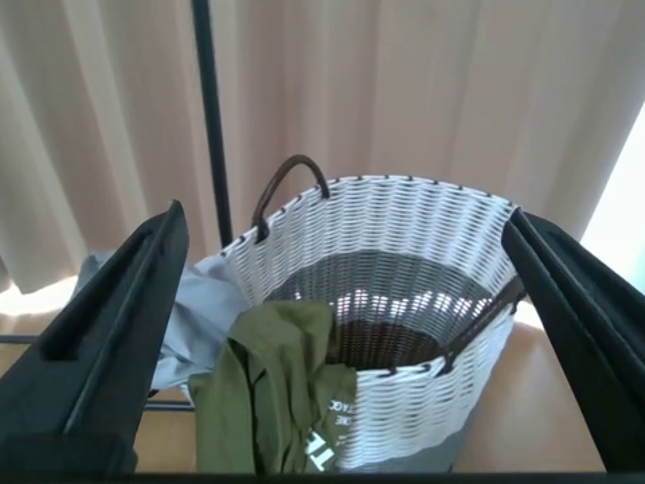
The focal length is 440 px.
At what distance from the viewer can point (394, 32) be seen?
805 mm

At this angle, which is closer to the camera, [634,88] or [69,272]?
[634,88]

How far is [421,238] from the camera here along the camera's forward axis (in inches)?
31.63

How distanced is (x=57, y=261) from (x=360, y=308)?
0.743m

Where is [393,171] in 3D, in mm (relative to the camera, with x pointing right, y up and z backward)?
(160, 160, -986)

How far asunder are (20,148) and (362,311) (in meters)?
0.766

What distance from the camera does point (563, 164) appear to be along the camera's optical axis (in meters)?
0.926

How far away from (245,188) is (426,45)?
18.13 inches

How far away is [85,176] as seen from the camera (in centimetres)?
91.4

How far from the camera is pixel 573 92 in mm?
847

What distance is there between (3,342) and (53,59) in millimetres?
611

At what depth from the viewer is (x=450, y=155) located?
977mm

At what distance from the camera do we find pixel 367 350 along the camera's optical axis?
88.6 centimetres

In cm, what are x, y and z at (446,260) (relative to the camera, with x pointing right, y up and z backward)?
(22.4, -3.2, -78.4)

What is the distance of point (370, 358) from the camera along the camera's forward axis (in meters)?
0.885

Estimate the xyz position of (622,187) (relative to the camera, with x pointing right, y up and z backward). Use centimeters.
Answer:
(60.3, 10.9, -87.1)

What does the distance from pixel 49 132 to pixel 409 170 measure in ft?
2.494

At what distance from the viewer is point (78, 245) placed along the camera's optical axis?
1036 millimetres

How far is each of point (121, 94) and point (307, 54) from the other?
1.202 ft
